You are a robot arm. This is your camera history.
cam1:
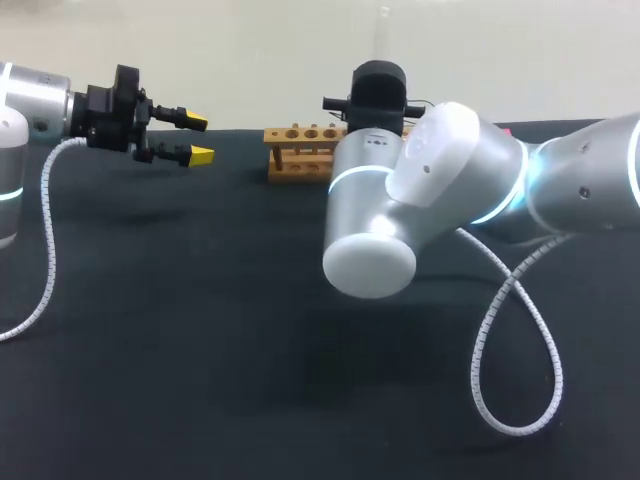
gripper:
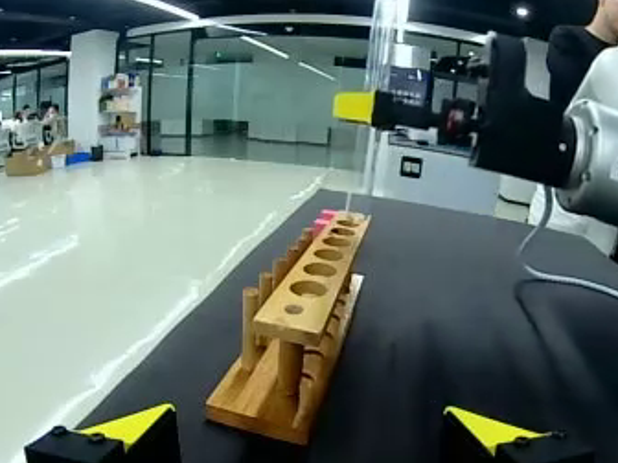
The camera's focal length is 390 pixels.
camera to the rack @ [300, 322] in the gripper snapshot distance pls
~0.21 metres
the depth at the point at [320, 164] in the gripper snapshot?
~5.64 metres
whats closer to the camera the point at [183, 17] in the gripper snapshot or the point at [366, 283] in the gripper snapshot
The point at [366, 283] in the gripper snapshot
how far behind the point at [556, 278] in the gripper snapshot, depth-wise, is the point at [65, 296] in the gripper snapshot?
~1.46 metres
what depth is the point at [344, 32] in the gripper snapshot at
~5.53 metres
